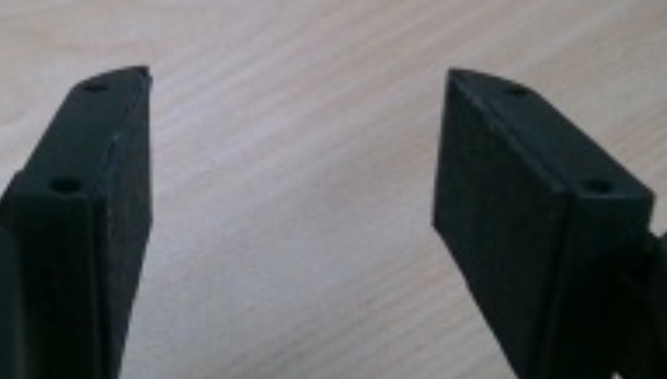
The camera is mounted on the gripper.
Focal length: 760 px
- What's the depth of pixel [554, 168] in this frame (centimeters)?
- Roughly 8.2 centimeters from the viewpoint.
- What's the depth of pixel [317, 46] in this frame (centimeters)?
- Roughly 17.8 centimeters from the viewpoint.
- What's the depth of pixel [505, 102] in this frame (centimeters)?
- Roughly 9.7 centimeters from the viewpoint.
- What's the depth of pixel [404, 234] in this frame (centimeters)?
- Roughly 15.8 centimeters from the viewpoint.
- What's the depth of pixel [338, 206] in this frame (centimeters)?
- Roughly 15.9 centimeters from the viewpoint.
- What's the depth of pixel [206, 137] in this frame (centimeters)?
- Roughly 16.2 centimeters from the viewpoint.
